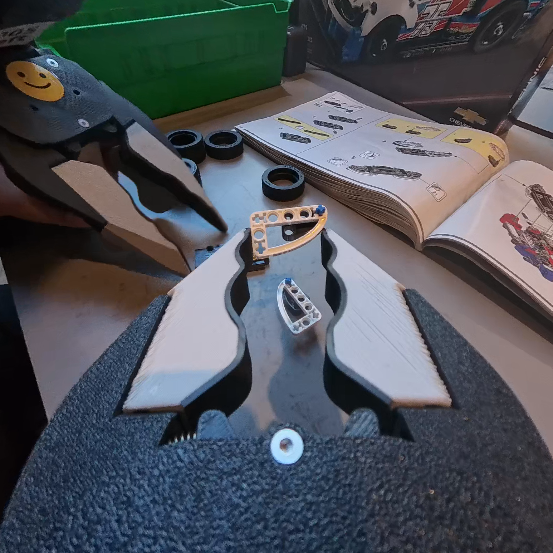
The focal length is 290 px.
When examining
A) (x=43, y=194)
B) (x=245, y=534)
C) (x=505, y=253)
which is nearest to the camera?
(x=245, y=534)

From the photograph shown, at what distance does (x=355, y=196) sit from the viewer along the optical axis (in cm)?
25.7

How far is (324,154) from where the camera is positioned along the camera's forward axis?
0.964ft

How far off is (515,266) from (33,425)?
0.397 metres

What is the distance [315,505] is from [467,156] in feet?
1.092

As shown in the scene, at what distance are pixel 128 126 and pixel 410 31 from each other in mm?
379

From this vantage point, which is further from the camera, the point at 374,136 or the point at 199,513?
the point at 374,136

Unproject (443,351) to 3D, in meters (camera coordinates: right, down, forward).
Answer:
(0.044, 0.019, 0.074)

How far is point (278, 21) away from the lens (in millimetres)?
370

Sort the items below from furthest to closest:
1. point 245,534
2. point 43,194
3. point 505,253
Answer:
1. point 505,253
2. point 43,194
3. point 245,534

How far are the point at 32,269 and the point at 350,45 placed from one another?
0.506 metres

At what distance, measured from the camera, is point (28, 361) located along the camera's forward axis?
0.959 feet

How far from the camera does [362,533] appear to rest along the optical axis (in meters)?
0.043

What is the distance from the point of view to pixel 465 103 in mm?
338

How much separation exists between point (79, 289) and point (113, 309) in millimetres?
34

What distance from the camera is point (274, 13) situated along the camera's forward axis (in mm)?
359

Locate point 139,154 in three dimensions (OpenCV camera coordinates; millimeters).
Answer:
(-97, -88, 205)

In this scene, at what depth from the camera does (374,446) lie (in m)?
0.053

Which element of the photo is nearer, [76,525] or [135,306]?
[76,525]

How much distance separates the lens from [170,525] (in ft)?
0.149

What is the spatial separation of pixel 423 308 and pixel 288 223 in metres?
0.079

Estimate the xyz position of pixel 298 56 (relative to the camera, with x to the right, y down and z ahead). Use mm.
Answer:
(37, -363, 451)

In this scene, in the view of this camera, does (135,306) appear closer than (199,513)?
No
